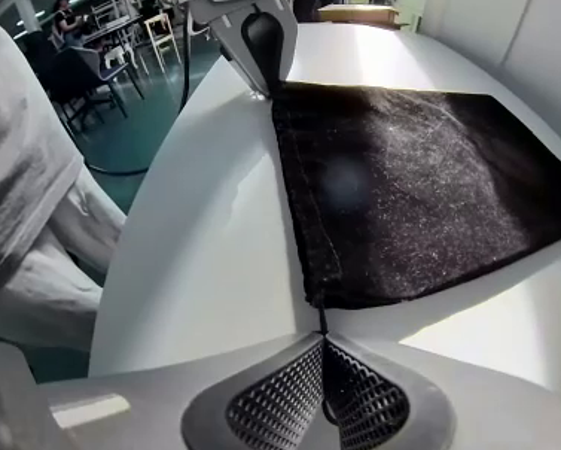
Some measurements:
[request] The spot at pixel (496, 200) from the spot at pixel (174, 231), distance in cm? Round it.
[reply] 26 cm
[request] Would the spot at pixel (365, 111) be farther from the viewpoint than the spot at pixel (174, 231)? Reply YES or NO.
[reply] YES
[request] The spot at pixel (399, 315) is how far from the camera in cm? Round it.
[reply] 11 cm
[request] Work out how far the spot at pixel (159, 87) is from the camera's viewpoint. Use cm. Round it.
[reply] 238 cm
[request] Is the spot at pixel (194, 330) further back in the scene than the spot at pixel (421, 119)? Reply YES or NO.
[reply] NO
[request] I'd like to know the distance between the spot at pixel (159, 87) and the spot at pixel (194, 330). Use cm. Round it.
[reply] 318 cm
